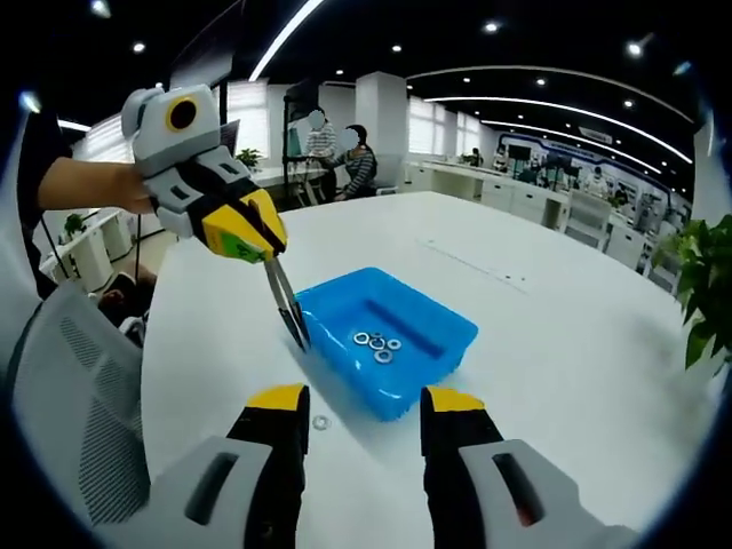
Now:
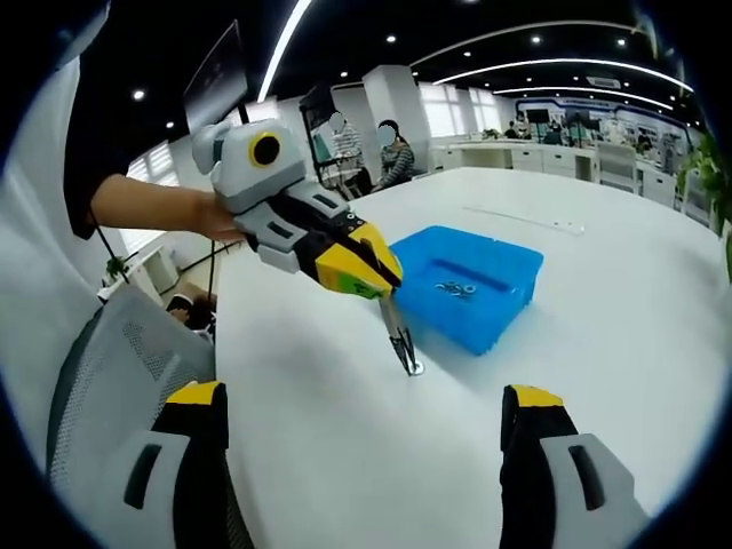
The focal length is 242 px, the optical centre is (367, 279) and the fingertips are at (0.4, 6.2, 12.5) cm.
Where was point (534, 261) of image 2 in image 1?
[467, 331]
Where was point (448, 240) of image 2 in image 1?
[384, 287]
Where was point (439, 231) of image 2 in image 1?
[376, 275]
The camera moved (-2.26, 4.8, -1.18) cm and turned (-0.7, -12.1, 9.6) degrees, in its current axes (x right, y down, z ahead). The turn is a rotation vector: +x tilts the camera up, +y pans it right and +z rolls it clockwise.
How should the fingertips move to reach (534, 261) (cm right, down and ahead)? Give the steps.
Same point in image 1: (467, 331)
Lens distortion: too large to triangulate
Depth ~ 20.6 cm
Right of the camera ~ 17.3 cm
Down from the camera ~ -1.9 cm
From the fingertips = (right, down, depth) - fingertips = (17.3, -1.9, 20.6) - (0.4, 6.2, 12.5) = (16.9, -8.1, 8.1) cm
Would closing now pinch that exact spot? no
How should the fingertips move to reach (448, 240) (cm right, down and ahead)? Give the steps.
Same point in image 1: (384, 287)
Lens distortion: small
With the camera's turn undone = (384, 287) rotated by (0.7, 12.1, -9.6) degrees = (438, 277)
Shift in y = 277 - 240 = 37 px
Pixels from centre = 277 - 279 = -2 px
Depth = (focal length * move down - pixels from centre * move ahead) / shift = (242 * 4.8 - (-2) * (-1.18)) / 37 = (1161.6 - 2.36) / 37 = 1159.24 / 37 = 31.3 cm
Right of the camera ~ 11.2 cm
Down from the camera ~ -5.3 cm
From the fingertips = (right, down, depth) - fingertips = (11.2, -5.3, 31.3) - (0.4, 6.2, 12.5) = (10.8, -11.5, 18.8) cm
Would closing now pinch that exact spot? no
